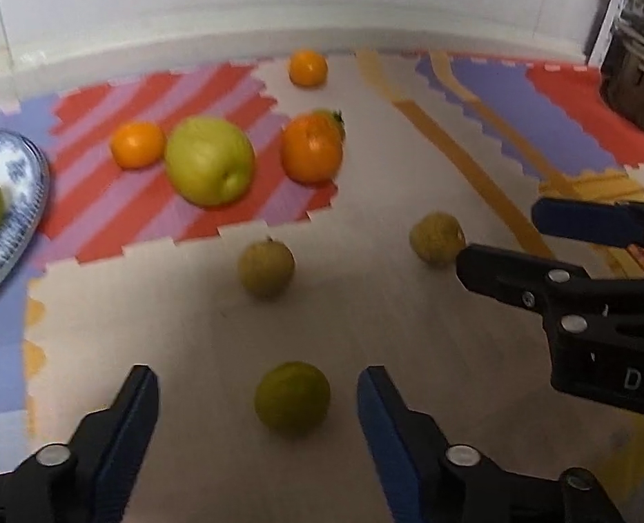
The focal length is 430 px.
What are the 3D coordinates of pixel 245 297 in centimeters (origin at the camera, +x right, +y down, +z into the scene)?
(-3.6, 1.7, 19.6)

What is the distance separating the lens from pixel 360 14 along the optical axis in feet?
1.18

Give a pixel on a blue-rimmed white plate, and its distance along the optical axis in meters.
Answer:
(13,156), 0.226 meters

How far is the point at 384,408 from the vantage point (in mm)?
92

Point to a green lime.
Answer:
(292,397)

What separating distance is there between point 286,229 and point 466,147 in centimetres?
17.8

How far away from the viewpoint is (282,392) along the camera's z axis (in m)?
0.14

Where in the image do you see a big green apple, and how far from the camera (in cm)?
[208,168], 20.4 cm

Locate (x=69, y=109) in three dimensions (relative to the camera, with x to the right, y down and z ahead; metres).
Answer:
(-0.199, -0.125, 0.281)

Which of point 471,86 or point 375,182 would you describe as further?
point 471,86

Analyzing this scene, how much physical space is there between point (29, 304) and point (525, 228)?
298mm

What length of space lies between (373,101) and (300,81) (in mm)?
63

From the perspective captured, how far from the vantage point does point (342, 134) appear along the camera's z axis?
28.1 centimetres

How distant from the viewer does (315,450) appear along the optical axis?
15.4 centimetres

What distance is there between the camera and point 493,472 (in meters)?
0.07

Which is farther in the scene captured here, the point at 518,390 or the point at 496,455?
the point at 518,390

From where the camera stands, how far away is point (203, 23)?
30.9 cm

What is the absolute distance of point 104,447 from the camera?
0.07 metres

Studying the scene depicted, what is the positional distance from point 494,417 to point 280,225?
0.15 meters

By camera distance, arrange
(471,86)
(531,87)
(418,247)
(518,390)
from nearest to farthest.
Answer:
(518,390) → (418,247) → (471,86) → (531,87)
